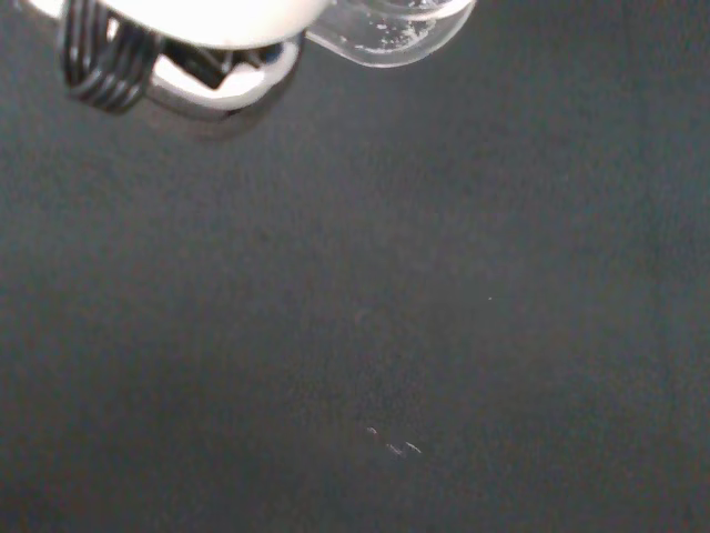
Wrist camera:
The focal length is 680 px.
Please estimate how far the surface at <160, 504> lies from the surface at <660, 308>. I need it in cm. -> Approximately 19.5 cm
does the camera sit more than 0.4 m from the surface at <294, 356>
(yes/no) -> No
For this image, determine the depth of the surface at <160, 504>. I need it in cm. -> Approximately 20.9 cm
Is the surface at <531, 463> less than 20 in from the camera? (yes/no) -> Yes
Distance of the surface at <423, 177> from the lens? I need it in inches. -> Approximately 10.8 in
